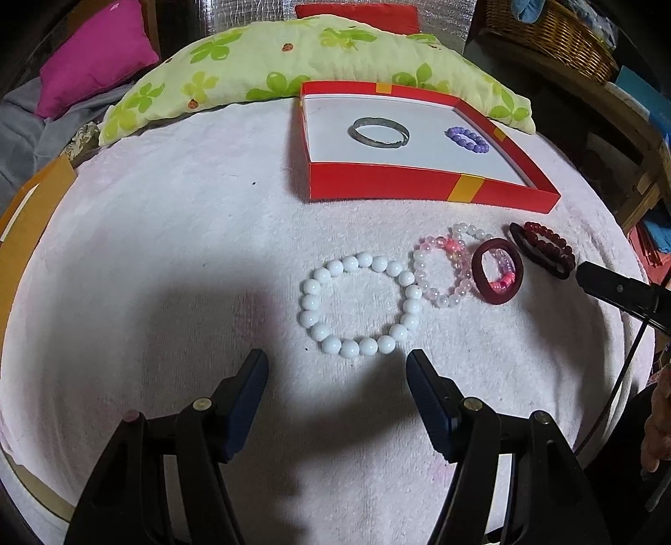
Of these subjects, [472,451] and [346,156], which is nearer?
[472,451]

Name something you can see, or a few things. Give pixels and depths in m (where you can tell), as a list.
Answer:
- purple bead bracelet (468,140)
- magenta cushion (97,55)
- maroon hair tie (496,270)
- dark red bead bracelet (550,245)
- wicker basket (553,33)
- red box (377,184): 0.174 m

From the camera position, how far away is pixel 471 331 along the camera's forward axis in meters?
0.14

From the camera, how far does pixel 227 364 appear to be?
122 millimetres

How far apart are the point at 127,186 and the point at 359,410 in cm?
30.7

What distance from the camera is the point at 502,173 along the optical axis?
0.758 feet

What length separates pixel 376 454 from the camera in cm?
10.6

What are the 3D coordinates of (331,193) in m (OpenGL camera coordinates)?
(-0.003, 0.068, -0.178)

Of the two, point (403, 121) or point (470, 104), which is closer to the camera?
point (403, 121)

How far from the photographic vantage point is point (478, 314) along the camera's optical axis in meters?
0.14

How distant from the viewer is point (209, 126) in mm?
265

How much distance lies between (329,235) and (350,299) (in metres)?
0.05

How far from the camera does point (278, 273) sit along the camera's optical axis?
152 mm

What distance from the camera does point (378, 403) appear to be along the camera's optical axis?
0.12 metres

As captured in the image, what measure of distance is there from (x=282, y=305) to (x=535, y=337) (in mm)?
169

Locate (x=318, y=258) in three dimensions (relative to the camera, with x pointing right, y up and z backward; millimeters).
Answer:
(-10, 18, -158)

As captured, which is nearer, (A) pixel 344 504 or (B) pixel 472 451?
(B) pixel 472 451

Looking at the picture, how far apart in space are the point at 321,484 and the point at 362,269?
4.84 inches
